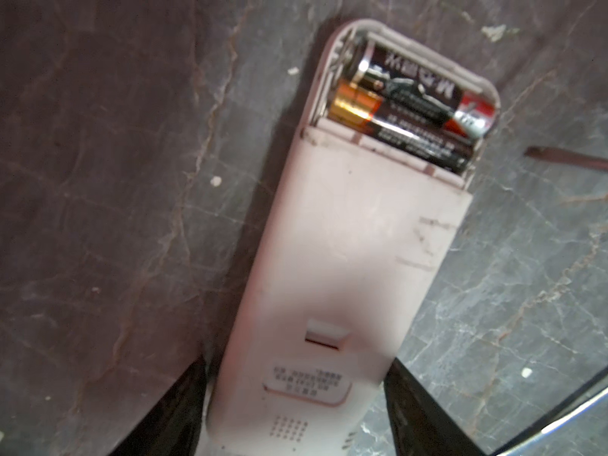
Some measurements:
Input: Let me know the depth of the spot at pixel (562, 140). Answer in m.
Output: Maybe 0.091 m.
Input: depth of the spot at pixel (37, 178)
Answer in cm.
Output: 7.3 cm or so.
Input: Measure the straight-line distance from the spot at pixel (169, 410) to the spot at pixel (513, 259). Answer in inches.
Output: approx 4.9 in
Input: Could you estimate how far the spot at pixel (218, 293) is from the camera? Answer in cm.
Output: 8.9 cm or so.
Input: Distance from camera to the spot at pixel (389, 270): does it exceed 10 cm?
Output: No
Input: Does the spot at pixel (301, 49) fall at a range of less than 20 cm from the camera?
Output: Yes
